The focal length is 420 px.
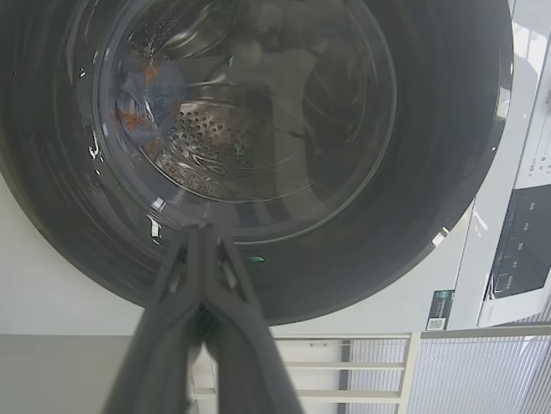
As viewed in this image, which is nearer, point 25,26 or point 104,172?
point 25,26

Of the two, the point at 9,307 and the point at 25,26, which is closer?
the point at 25,26

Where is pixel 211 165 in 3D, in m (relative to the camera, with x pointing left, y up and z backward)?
(0.073, 0.048, -0.477)

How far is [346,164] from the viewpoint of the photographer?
44.6cm

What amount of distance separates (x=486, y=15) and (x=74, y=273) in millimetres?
501

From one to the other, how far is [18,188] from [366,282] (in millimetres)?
381

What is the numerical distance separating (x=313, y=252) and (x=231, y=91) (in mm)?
198

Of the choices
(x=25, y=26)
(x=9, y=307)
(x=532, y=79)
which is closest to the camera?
(x=25, y=26)

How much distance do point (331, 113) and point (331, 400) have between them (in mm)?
1777

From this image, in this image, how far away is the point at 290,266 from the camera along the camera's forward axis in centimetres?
47.5

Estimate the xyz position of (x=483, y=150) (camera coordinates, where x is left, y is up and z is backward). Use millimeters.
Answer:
(-187, 52, -399)

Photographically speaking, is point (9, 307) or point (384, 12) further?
point (9, 307)

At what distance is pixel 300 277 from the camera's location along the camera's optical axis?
475 millimetres

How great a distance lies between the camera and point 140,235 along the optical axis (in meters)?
0.449

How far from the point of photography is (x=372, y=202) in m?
0.446

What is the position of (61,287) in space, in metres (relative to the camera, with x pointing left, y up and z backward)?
(0.273, -0.105, -0.503)

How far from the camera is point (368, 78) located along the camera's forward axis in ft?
1.335

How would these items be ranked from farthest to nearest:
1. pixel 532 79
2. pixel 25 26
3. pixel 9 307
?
pixel 9 307 > pixel 532 79 > pixel 25 26

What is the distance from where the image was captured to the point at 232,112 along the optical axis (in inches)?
17.91

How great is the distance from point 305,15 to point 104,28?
18.9 cm

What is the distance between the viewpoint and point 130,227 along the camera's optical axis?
44.4 centimetres

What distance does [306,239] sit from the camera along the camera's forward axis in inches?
18.52

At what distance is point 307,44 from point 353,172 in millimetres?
138
